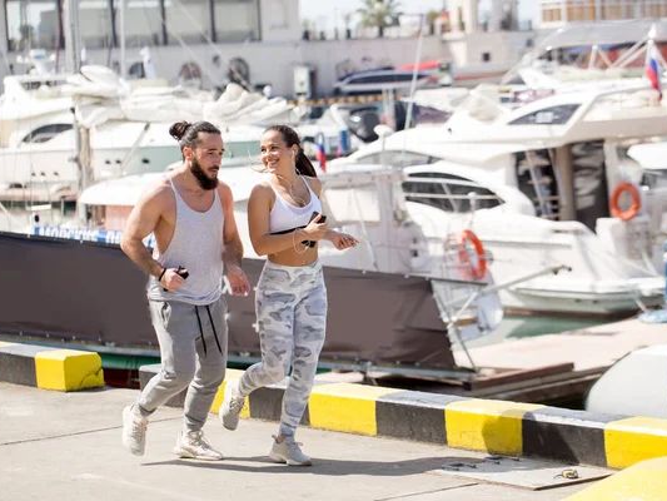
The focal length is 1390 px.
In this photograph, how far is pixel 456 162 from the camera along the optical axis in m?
23.9

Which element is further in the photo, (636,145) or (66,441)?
(636,145)

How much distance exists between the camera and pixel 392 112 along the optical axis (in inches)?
1405

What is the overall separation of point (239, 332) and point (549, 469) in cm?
713

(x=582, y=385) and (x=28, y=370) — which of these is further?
(x=582, y=385)

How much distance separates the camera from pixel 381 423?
770cm

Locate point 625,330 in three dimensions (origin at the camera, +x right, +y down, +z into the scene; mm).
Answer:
(3751, 1022, 17969)

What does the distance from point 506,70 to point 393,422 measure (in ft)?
146

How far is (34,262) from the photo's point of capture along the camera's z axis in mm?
12461

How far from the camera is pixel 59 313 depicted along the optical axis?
12.6 m

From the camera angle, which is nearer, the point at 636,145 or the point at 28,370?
the point at 28,370

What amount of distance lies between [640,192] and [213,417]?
15.1 meters

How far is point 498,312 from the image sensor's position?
1594 centimetres

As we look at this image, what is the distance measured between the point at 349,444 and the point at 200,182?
1802mm

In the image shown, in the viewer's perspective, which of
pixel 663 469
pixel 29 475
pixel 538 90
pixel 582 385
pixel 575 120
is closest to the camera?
pixel 663 469

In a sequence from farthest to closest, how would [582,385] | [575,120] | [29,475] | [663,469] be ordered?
[575,120]
[582,385]
[29,475]
[663,469]

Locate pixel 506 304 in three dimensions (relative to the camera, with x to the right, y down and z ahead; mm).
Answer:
(2884, 909, 23302)

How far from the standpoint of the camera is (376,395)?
7.78 m

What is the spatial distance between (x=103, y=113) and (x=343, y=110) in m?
28.3

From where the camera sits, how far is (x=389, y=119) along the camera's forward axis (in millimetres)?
36052

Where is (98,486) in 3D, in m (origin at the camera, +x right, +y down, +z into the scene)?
(-1.08, 1.08, 6.36)

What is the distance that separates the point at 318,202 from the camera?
6.88 meters

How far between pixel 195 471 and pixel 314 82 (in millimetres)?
60813
